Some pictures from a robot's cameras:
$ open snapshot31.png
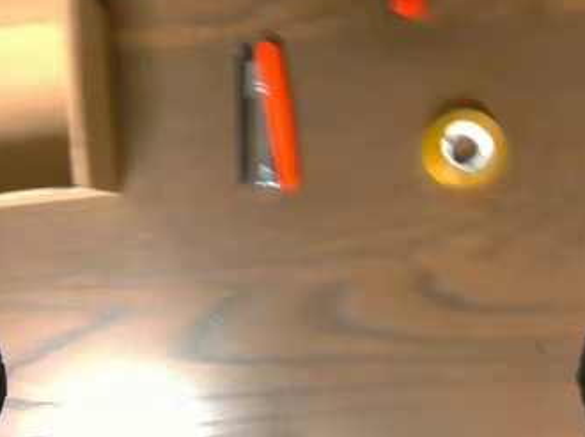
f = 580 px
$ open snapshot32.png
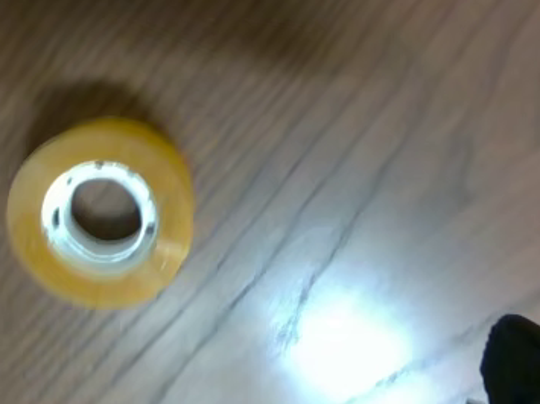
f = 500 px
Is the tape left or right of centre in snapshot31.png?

Right.

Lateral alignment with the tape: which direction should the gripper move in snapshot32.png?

Left.

